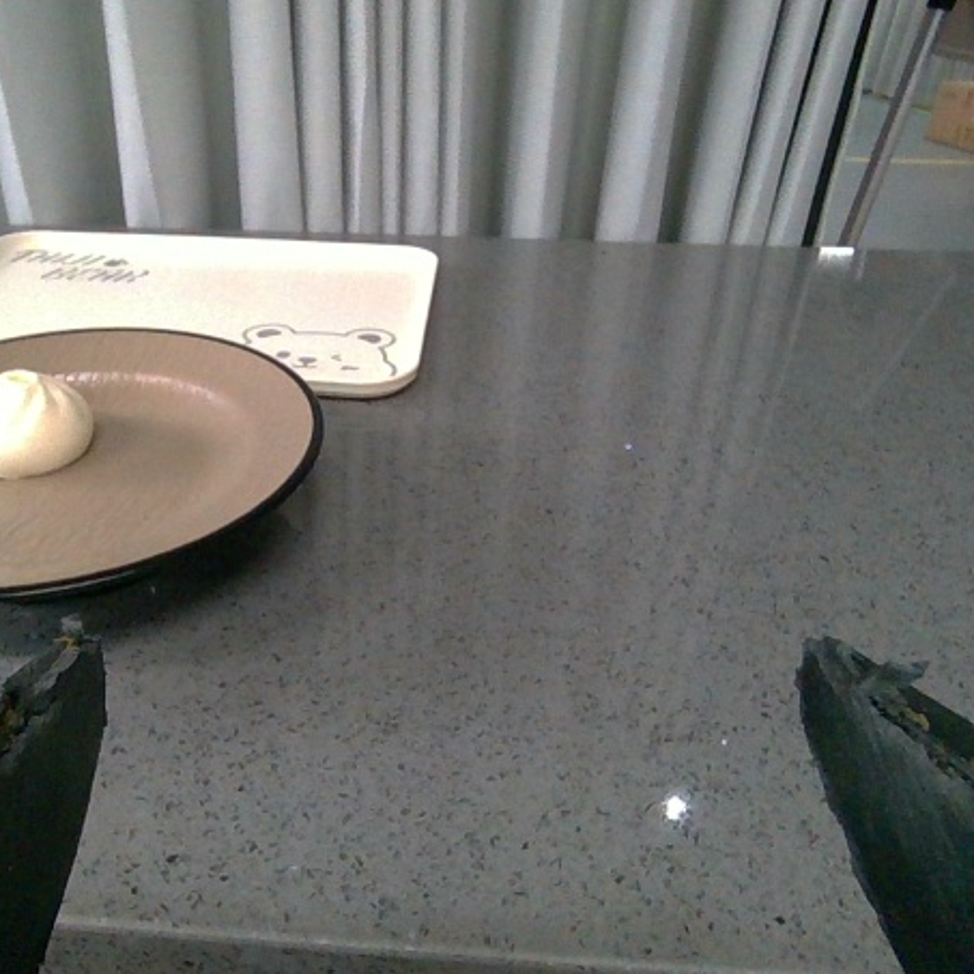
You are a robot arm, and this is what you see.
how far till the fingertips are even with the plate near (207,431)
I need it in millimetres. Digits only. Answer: 283
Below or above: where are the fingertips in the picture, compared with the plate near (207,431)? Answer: below
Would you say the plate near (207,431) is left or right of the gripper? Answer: left
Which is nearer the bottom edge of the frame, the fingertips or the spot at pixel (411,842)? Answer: the spot at pixel (411,842)
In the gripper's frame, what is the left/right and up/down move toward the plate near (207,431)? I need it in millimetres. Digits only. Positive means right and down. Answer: (-83, 118)
